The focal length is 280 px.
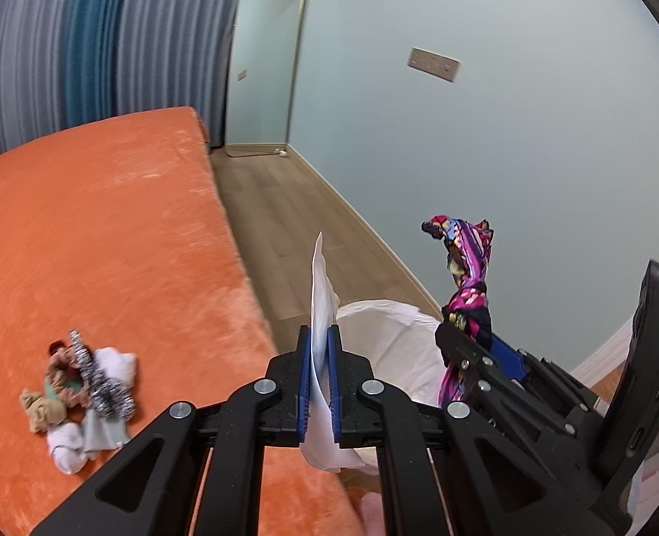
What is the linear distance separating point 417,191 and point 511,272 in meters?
0.511

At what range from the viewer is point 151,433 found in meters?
0.050

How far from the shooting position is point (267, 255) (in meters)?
1.197

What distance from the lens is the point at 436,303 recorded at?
1120 mm

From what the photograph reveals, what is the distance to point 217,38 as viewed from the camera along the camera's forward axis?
1.228 metres

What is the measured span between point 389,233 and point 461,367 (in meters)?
1.198

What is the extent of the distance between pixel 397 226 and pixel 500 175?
0.560 m

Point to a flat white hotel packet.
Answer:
(322, 293)

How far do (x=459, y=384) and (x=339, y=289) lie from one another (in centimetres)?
101.0

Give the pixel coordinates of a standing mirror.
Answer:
(265, 68)

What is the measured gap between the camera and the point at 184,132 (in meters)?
0.851

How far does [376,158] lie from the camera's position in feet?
4.106

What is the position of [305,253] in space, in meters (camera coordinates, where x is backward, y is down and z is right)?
(-1.261, -0.066, -0.112)

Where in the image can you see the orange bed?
[94, 239]

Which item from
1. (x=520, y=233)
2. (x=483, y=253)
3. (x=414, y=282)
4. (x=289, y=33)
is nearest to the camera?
(x=483, y=253)

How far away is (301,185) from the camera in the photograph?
1701 mm

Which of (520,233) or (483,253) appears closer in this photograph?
(483,253)

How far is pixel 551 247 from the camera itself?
651 millimetres

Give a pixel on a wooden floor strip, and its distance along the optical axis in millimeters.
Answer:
(283, 212), 1457 millimeters

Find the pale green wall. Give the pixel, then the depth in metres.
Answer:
[498, 149], 0.729 metres

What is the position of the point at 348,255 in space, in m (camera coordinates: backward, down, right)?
(-1.318, -0.058, 0.091)

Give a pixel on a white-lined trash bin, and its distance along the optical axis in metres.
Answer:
[386,338], 0.462 metres

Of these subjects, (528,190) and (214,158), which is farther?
(214,158)
